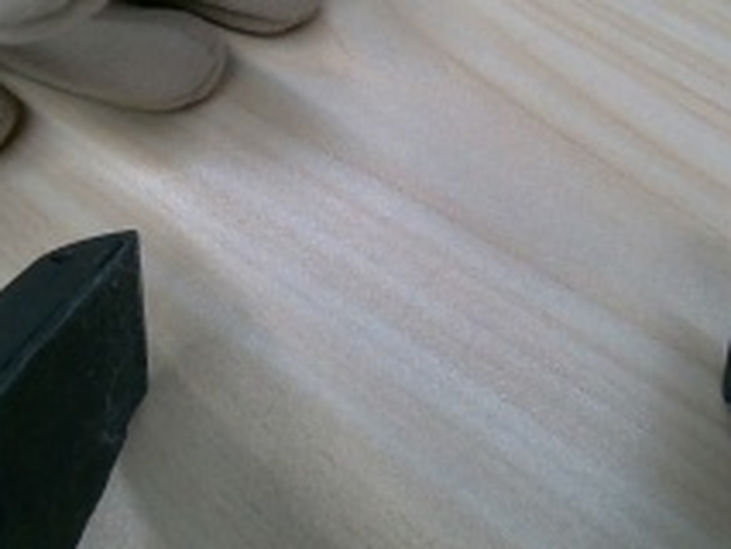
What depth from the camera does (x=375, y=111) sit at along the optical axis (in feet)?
0.409

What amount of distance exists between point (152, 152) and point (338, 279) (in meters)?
0.038

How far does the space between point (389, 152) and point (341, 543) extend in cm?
6.0

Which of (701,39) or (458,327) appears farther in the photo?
(701,39)

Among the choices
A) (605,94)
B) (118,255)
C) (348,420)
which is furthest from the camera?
(605,94)

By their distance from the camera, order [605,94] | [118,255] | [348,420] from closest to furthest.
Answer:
[118,255] < [348,420] < [605,94]

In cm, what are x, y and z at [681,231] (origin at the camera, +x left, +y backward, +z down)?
(-4.9, -11.6, -0.7)

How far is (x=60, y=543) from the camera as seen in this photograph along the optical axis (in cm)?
7.2

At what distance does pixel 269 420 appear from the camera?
105 mm

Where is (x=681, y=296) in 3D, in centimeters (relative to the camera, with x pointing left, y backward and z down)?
(-4.7, -11.1, 0.3)

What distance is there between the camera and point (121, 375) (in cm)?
8.4

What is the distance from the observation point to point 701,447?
4.05 inches

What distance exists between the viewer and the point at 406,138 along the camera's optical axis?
0.122m

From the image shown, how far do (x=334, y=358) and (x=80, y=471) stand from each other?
41mm

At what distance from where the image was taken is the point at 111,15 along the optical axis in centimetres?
11.9

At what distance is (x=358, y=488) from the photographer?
10.1 centimetres

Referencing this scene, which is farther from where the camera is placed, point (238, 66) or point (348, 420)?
point (238, 66)

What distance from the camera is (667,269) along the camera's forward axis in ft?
0.371

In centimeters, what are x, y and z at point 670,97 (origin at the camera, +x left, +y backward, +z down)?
(-5.2, -12.5, -3.0)

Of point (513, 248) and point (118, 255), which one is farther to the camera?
point (513, 248)

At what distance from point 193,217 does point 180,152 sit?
0.041 ft

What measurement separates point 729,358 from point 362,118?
6.6 centimetres

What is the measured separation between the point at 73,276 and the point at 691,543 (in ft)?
0.271
